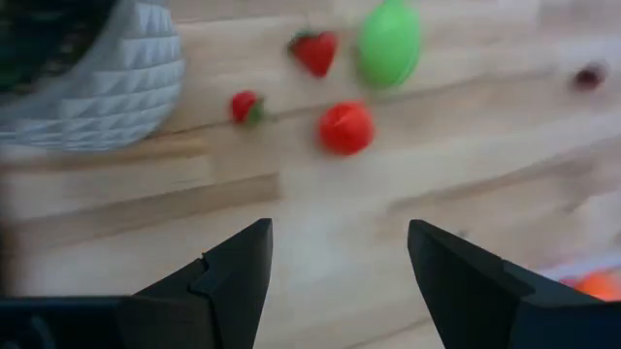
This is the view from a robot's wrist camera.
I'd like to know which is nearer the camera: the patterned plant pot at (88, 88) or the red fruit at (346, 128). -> the patterned plant pot
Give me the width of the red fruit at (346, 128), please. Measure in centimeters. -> 4.5 cm
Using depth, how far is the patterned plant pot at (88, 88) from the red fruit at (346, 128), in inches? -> 6.3 in
